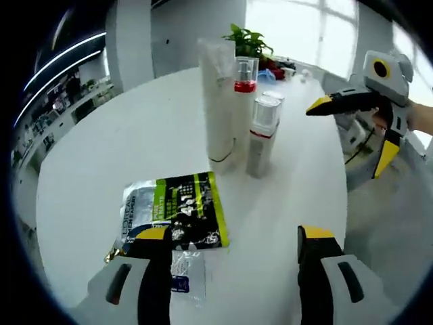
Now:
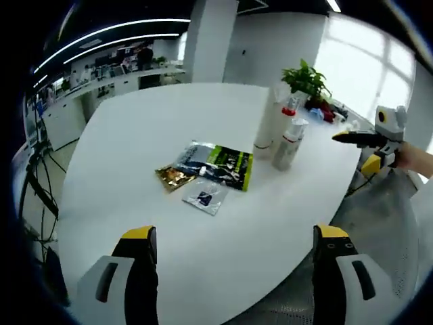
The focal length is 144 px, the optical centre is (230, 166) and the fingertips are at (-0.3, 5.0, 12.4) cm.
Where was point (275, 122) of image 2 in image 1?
[230, 111]
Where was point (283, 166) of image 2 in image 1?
[261, 171]
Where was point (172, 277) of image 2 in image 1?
out of view
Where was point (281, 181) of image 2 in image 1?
[265, 195]
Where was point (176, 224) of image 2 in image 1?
out of view
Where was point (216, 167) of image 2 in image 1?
[170, 223]
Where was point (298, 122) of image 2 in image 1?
[269, 102]
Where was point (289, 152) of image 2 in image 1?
[267, 150]
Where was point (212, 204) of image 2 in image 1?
[194, 291]
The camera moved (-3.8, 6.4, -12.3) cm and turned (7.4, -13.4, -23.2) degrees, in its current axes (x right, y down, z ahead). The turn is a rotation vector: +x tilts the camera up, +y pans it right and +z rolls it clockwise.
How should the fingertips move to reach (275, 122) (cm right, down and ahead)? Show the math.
In image 1: (230, 111)
Lens distortion: too large to triangulate
Depth by eye ≈ 29.6 cm
Right of the camera ≈ 10.0 cm
Down from the camera ≈ -9.7 cm
From the fingertips = (right, down, depth) − fingertips = (10.0, -9.7, 29.6) − (-0.3, 5.0, 12.4) = (10.3, -14.7, 17.2) cm
Is that point where the fingertips would close? no
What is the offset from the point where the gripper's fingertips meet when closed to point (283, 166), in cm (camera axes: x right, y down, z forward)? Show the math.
In image 1: (261, 171)
Lens distortion: small
With the camera's turn undone = (261, 171) rotated by (-7.4, 13.4, 23.2) degrees = (290, 211)
Parallax in y = 211 − 166 = 45 px
Pixels from centre = 211 − 166 = 45 px
Depth = (focal length × move down − pixels from centre × move ahead) ÷ parallax = (144 × 6.4 − 45 × (-12.3)) ÷ 45 = (921.6 − (-553.5)) ÷ 45 = 1475.1 ÷ 45 = 32.8 cm
Right of the camera ≈ 12.7 cm
Down from the camera ≈ -0.2 cm
From the fingertips = (right, down, depth) − fingertips = (12.7, -0.2, 32.8) − (-0.3, 5.0, 12.4) = (13.0, -5.2, 20.4) cm
Is that point where the fingertips would close? no
